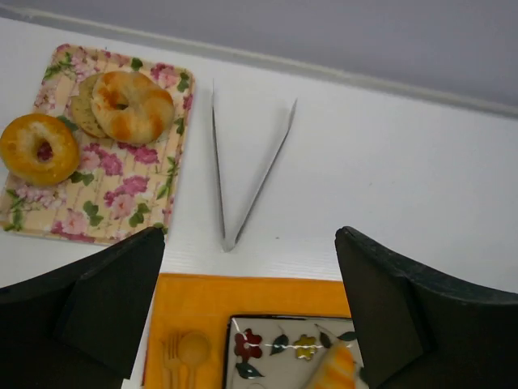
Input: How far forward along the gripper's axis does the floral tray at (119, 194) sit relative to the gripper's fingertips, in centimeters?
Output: ~20.3 centimeters
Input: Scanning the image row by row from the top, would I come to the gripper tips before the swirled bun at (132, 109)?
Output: no
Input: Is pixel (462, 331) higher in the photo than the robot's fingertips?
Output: no
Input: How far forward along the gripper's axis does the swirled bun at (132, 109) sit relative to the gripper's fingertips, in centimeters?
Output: ~28.4 centimeters
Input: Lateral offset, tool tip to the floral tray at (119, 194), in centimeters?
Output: left 19.2 centimeters
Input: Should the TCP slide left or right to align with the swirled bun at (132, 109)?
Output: left
